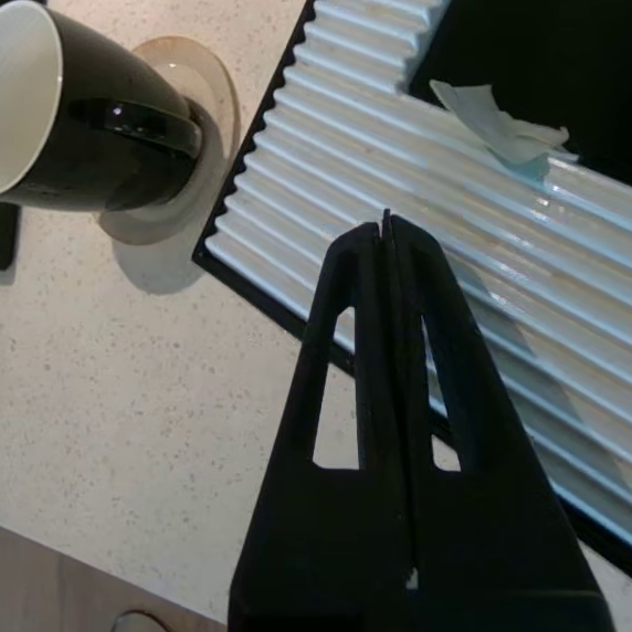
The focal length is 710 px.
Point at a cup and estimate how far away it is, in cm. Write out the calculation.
Pixel: (73, 137)
Edge pixels: (33, 206), (111, 41)
Apparent size = √((111 − 33)² + (206 − 41)²) = 183 px
Actual size ≈ 8.3 cm
Depth = focal length × actual size / apparent size = 710 × 8.3 / 183 = 32.2 cm
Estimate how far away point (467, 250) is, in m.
0.124
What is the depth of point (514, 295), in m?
0.118
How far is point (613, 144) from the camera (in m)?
0.113
